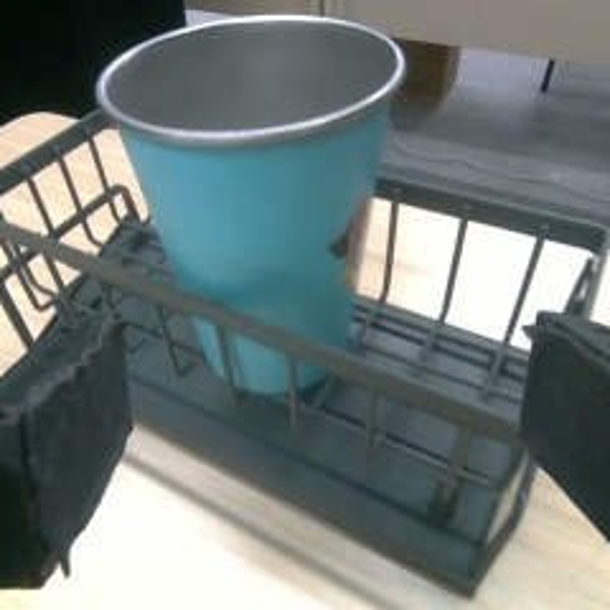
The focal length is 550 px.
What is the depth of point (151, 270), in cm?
28.6
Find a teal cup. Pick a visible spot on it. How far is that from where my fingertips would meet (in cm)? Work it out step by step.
Where the fingertips would meet: pixel (317, 336), depth ≈ 11.2 cm
Teal cup: pixel (245, 100), depth ≈ 20.5 cm
Ahead = object depth - fingertip depth = 20.5 - 11.2 = 9.3 cm
Right of the fingertips ≈ -1.9 cm
Down from the fingertips ≈ -8.2 cm
Total distance = √(ahead² + right² + down²) = √(9.3² + (-1.9)² + (-8.2)²) = 12.5 cm
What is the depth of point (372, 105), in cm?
13.5
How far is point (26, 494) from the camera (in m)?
0.07
